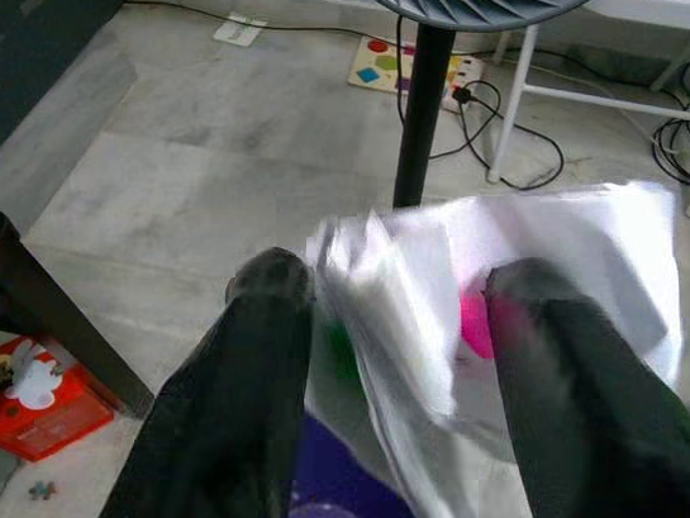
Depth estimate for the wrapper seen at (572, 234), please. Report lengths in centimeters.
9.6 centimeters.
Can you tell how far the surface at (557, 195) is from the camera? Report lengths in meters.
0.097 meters.
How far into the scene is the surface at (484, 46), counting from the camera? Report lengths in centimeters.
116.2 centimeters.
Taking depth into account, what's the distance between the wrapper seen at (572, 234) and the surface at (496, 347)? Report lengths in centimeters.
2.8 centimeters.
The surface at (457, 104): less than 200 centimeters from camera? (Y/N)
Y.
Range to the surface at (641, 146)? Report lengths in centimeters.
103.4 centimeters.
